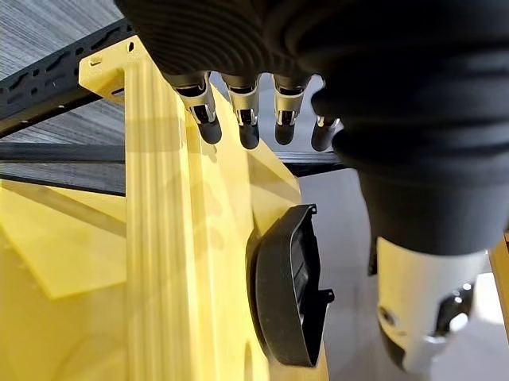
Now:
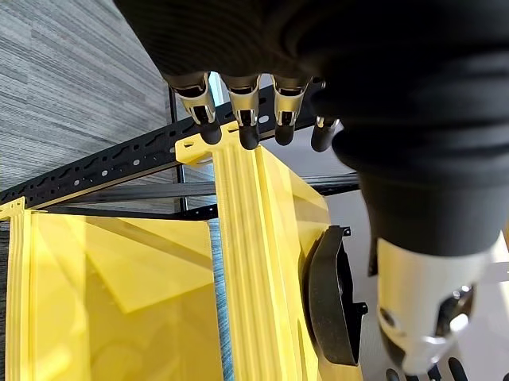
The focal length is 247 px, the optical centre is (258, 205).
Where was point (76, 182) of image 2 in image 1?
out of view
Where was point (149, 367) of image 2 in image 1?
[80, 362]
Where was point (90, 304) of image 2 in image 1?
[0, 285]
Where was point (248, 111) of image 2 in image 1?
on the gripper
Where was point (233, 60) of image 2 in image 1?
on the gripper
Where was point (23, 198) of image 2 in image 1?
out of view
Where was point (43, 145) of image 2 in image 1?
out of view
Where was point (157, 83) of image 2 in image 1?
hidden
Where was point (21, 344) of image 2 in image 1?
out of view
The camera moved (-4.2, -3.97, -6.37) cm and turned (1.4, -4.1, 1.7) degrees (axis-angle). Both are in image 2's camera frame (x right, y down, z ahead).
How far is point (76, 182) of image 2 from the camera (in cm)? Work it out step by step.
In image 1: out of view, so can't triangulate
Depth by eye ≈ 35.0 cm
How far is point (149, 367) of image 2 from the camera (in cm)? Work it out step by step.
In image 1: (80, 362)
Lens distortion: small
Corrected for the turn = (80, 362) rotated by (-1.4, 4.1, -1.7) degrees = (108, 368)
Disparity in x = 108 - 149 = -41 px
Pixels from centre = 108 - 258 = -150 px
Depth = (focal length * move right - pixels from centre * move ahead) / disparity = (247 * (-4.2) - (-150) * (-6.37)) / (-41) = (-1037.4 - 955.5) / (-41) = -1992.9 / (-41) = 48.6 cm
